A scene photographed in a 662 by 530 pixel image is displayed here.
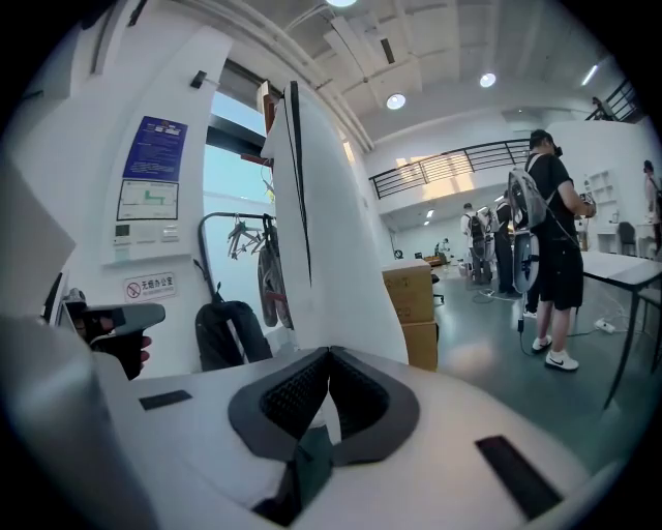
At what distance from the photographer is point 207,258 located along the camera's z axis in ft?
2.189

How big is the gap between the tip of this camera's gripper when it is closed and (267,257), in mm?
1115

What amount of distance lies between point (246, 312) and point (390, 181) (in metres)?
5.094

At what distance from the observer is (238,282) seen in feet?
3.524

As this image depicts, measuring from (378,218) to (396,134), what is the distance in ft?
9.471

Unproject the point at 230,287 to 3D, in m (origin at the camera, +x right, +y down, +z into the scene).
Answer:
(-0.729, 0.138, 1.021)

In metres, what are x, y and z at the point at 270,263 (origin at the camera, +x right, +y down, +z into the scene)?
(-0.442, -0.035, 1.110)

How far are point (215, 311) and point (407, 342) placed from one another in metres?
0.882

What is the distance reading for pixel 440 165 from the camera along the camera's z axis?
134.17 inches

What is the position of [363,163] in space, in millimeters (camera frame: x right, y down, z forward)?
(1070, -3409, 4464)

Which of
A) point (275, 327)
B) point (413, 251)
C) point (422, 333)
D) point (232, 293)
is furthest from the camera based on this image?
point (413, 251)

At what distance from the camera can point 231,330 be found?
62.6 cm

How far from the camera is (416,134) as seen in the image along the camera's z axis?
3468 mm

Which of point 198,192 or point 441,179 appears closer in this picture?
point 198,192

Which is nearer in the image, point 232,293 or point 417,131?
point 232,293

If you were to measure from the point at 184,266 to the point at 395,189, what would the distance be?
16.700 feet

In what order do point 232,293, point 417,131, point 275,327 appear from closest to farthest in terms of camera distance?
point 232,293 < point 275,327 < point 417,131

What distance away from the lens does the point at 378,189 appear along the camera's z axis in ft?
14.769

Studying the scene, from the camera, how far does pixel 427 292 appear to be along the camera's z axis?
607 millimetres

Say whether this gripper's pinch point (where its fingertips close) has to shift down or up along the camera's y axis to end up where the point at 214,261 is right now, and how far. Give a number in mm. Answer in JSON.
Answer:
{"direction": "up", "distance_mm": 101}

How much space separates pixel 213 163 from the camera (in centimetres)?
105.7

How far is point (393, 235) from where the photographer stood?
5166mm

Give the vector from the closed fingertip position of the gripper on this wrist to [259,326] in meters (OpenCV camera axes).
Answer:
(-0.332, 0.224, 0.575)

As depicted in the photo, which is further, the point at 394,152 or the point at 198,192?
the point at 394,152

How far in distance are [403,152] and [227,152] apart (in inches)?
188.25

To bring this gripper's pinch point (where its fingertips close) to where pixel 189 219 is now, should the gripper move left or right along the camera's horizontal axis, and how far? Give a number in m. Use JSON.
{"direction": "left", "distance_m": 0.698}

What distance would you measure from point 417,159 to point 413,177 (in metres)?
0.560
